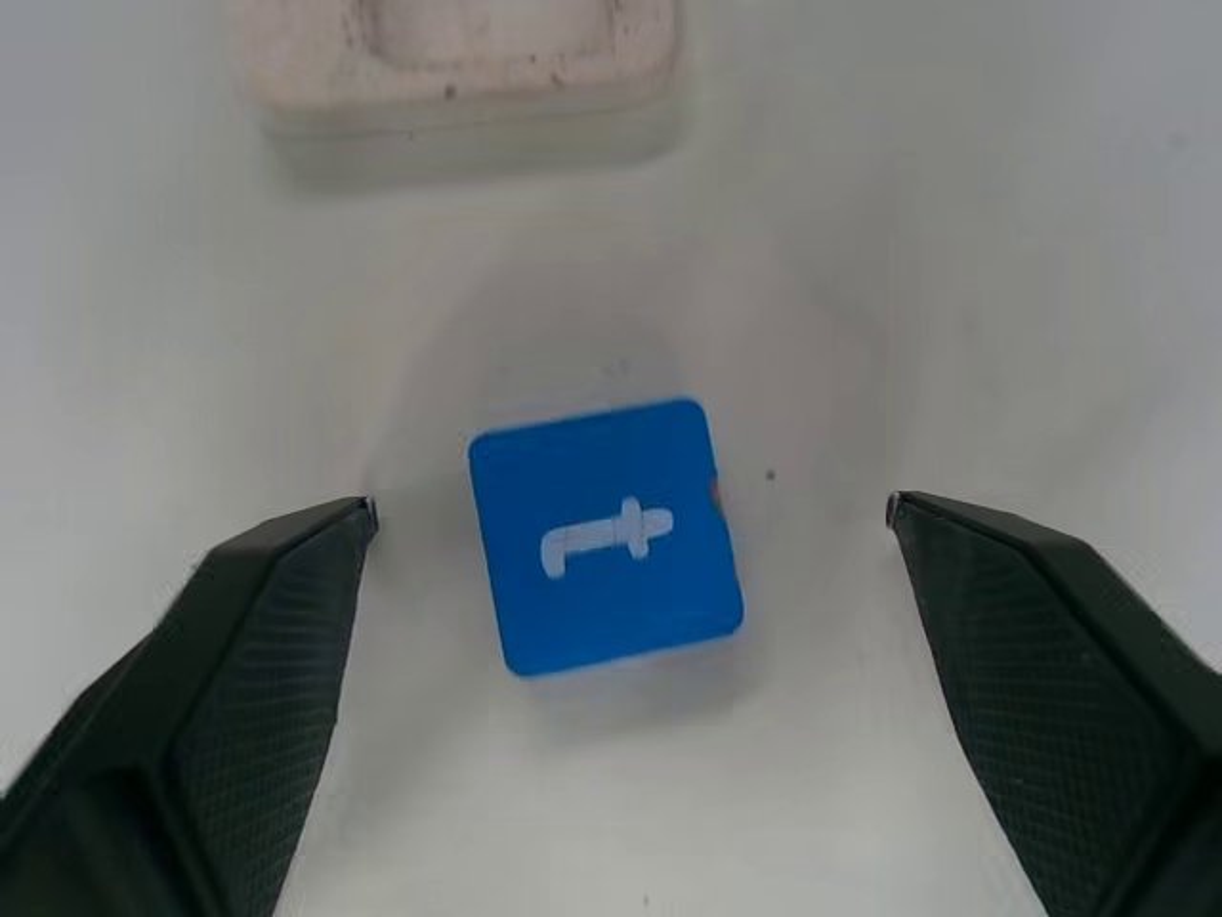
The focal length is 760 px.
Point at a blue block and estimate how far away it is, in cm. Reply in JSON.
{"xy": [608, 553], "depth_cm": 9.0}
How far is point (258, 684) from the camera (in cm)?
6.7
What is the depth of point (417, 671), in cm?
9.8
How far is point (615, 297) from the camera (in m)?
0.107
